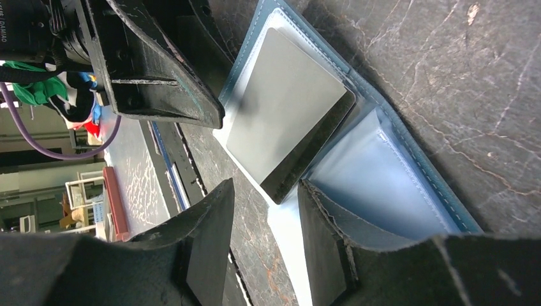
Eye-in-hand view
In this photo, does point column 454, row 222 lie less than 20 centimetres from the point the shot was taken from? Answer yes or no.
Yes
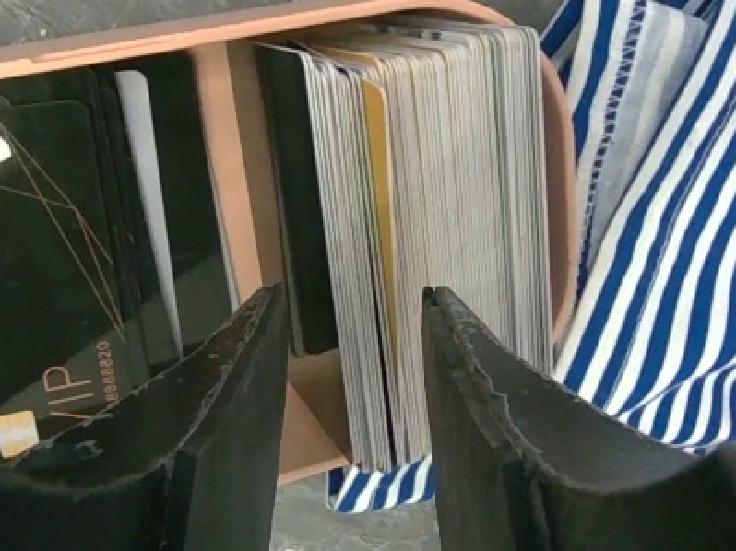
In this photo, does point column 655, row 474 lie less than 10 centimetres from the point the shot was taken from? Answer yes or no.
Yes
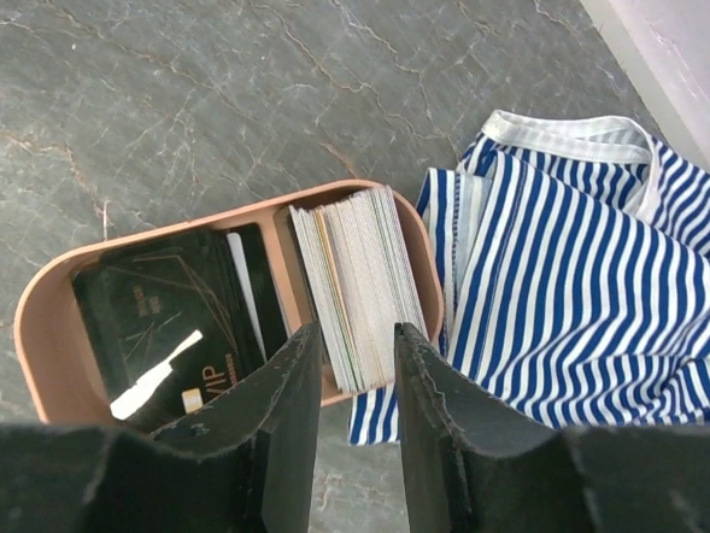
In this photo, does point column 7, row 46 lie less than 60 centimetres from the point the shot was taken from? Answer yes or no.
Yes
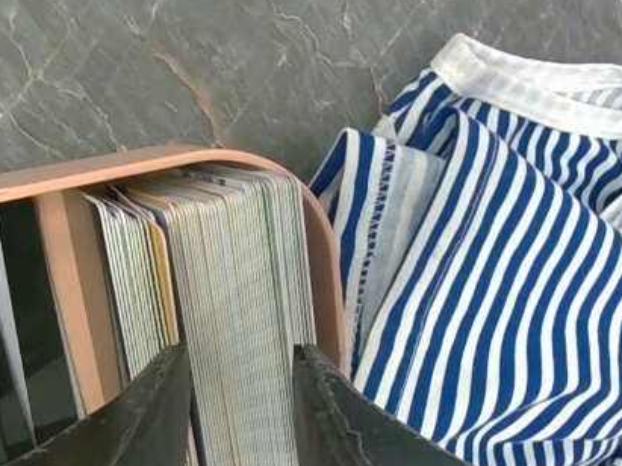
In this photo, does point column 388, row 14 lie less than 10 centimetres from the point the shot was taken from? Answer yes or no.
No
